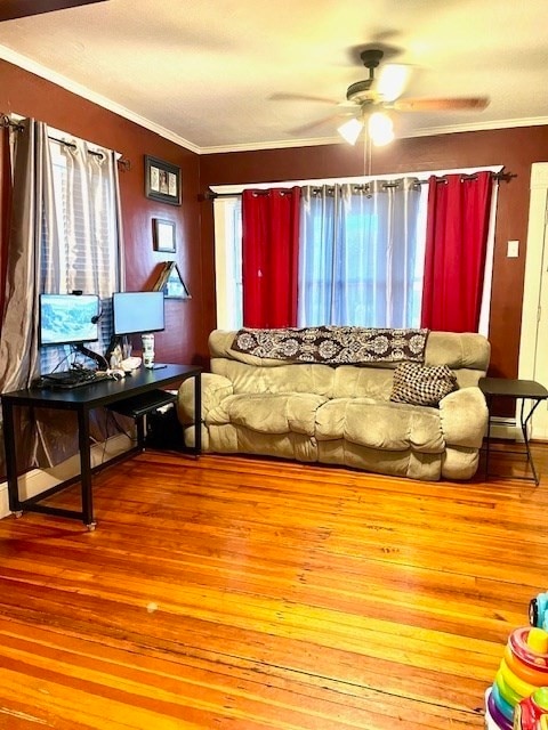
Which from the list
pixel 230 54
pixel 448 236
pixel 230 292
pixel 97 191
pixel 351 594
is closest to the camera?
pixel 351 594

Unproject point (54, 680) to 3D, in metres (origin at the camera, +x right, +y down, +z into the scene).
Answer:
(-0.72, 1.04, 1.74)

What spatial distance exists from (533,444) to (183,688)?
3554 mm

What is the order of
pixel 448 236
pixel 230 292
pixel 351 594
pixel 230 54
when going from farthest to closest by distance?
pixel 230 292 > pixel 448 236 > pixel 230 54 > pixel 351 594

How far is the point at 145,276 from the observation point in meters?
4.20

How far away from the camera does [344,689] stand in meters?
1.70

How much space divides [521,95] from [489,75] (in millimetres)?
473

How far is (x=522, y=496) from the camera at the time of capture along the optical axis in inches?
127

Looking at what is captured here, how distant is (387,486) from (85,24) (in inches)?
120

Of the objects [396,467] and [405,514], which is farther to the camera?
[396,467]

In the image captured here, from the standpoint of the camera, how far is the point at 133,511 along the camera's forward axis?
9.99 ft

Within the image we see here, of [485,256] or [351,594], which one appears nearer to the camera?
[351,594]

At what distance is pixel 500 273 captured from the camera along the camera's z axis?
427 centimetres

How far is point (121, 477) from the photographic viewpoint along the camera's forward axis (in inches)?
141

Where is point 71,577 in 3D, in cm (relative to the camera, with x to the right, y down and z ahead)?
(-90, 95, 236)

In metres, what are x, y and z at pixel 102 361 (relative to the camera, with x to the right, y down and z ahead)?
(-1.12, -0.03, 3.47)

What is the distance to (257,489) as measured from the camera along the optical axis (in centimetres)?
337

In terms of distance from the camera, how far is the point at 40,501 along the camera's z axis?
10.4 ft

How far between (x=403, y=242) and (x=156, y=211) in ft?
6.67

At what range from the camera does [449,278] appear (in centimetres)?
427

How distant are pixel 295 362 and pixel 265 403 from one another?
63 cm

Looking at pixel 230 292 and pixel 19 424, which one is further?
pixel 230 292

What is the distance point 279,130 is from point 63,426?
2813 millimetres
